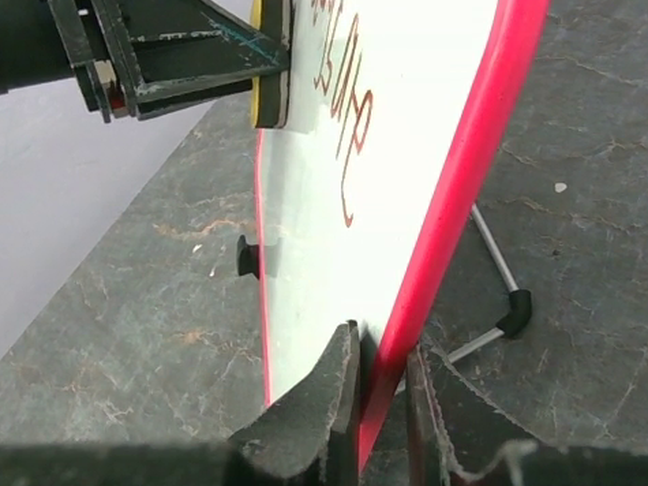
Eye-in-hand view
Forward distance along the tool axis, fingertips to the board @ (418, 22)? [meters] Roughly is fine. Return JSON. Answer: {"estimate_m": 0.03}
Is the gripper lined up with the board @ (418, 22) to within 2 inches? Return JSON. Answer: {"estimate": false}
